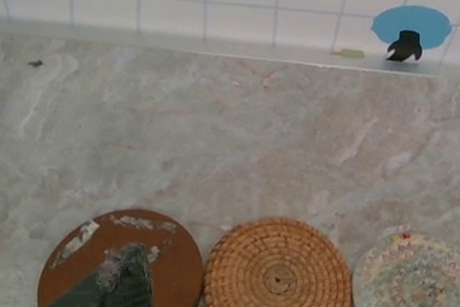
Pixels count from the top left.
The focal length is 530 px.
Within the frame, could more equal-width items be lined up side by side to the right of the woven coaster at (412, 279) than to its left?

no

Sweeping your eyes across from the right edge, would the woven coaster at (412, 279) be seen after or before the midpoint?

before

